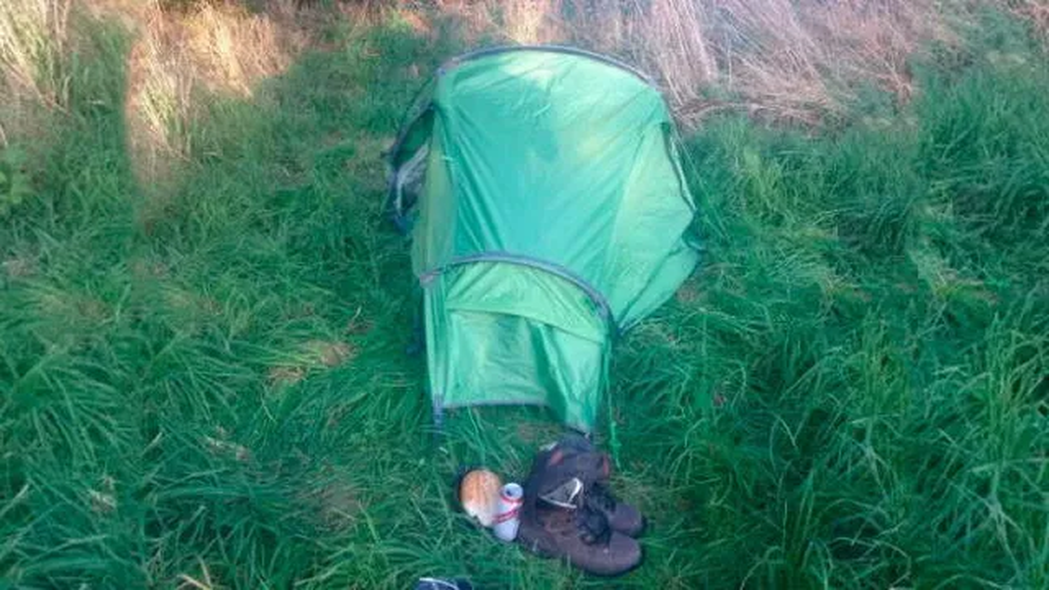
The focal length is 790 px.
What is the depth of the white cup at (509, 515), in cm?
292.8
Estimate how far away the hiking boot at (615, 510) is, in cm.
300.6
